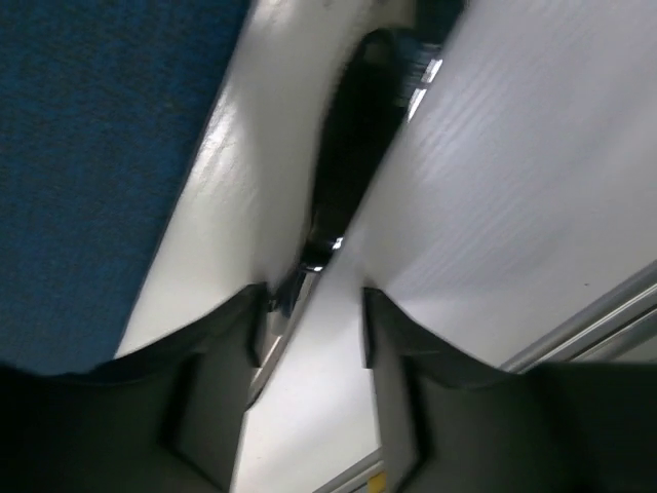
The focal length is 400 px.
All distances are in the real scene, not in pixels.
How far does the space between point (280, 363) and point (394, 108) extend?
11.8cm

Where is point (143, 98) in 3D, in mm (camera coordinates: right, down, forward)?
(-48, -39, 103)

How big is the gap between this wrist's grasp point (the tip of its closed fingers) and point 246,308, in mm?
30

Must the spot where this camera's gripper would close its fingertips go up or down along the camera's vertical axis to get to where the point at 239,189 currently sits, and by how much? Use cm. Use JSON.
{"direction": "up", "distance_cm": 3.5}

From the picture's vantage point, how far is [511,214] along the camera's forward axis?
5.00 inches

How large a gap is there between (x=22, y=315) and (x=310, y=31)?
0.499 ft

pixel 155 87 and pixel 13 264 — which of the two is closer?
pixel 155 87

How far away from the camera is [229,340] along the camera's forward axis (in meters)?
0.107

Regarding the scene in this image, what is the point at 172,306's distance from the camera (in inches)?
6.14

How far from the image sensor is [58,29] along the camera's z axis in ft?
0.305

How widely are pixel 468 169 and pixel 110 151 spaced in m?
0.103

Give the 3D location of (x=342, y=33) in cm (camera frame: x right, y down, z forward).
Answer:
(0.3, -5.2, 9.6)

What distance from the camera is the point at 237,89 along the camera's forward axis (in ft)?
0.343

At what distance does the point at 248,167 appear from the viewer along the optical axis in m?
0.118

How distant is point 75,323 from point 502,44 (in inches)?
6.85

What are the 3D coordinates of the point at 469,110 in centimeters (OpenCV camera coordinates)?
(3.8, -3.7, 10.7)

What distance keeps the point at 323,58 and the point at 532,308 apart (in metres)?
0.119

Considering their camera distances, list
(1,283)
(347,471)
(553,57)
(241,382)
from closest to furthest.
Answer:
(553,57) → (241,382) → (1,283) → (347,471)

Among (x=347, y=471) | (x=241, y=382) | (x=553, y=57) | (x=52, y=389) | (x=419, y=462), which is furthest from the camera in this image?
(x=347, y=471)

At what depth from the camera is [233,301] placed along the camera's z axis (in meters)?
0.126

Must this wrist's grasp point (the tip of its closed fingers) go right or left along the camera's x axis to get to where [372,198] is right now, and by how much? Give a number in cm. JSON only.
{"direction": "right", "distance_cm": 1.9}

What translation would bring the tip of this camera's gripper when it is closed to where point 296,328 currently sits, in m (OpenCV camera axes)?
(-0.007, 0.015, 0.013)

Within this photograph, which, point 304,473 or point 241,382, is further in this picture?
point 304,473

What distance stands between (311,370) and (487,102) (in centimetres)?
12.9

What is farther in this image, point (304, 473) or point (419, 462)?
point (304, 473)

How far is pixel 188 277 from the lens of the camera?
0.480 feet

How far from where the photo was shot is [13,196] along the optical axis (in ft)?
0.401
